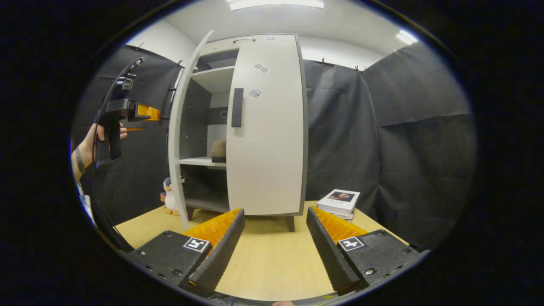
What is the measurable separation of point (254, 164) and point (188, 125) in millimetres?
385

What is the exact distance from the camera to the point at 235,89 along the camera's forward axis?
15.10 inches

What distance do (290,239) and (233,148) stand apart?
16.56 inches

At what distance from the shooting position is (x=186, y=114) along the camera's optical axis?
48.7 centimetres

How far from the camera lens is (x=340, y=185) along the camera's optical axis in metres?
0.99

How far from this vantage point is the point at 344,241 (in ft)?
0.22

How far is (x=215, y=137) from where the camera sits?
72.6 centimetres

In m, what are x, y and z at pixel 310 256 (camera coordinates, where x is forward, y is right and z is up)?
(0.300, 0.120, -0.354)

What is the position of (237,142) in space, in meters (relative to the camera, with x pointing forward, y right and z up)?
(0.420, -0.110, 0.049)

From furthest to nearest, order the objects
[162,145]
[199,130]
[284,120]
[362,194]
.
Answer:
[362,194], [162,145], [199,130], [284,120]

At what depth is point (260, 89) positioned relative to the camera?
41.5cm

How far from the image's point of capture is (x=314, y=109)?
37.46 inches

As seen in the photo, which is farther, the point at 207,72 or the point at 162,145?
the point at 162,145

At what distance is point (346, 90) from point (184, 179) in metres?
1.35

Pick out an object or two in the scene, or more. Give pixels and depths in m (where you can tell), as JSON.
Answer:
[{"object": "penguin toy", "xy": [168, 198], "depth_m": 0.495}, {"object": "table", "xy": [272, 267]}, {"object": "pale shoe cabinet", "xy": [255, 51]}, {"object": "fuzzy brown shoe", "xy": [218, 149], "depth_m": 0.434}]

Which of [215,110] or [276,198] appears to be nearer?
[276,198]

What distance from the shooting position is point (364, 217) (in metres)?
0.52

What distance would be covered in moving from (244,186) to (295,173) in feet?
0.58
